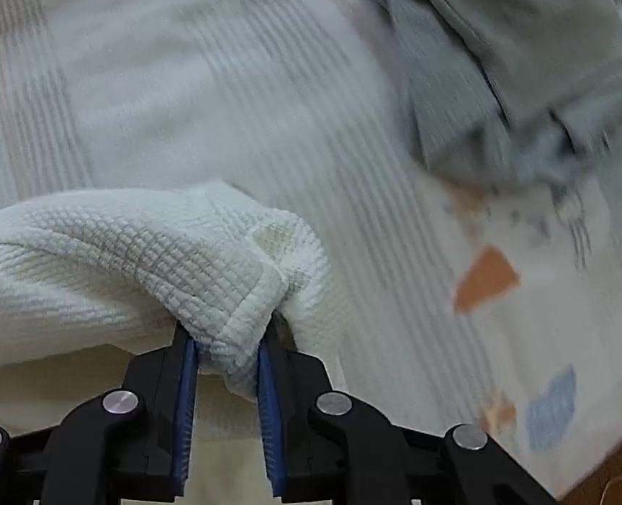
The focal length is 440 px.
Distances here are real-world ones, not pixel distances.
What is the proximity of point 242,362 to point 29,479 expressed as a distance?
0.052 meters

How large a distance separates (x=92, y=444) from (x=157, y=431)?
0.012 meters

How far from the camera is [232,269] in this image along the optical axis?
0.100 meters

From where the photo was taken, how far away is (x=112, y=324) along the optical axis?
98mm

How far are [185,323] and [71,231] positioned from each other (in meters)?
0.035

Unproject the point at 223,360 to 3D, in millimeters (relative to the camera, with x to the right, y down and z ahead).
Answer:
(-19, 24, 96)

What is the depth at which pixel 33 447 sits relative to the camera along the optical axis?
6.4 cm

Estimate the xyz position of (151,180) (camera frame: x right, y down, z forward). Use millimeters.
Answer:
(-99, -45, 261)

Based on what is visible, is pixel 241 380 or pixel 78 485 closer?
pixel 78 485

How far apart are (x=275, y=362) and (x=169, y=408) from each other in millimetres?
24

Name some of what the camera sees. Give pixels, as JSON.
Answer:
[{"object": "folded grey garment", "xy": [508, 43]}]

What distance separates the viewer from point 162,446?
67mm

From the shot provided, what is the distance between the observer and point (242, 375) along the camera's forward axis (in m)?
0.098

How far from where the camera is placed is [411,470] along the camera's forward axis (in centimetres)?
7.0

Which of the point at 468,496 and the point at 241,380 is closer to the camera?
the point at 468,496

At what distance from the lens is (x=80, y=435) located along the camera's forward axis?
0.061m

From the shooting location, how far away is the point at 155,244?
9.5 cm
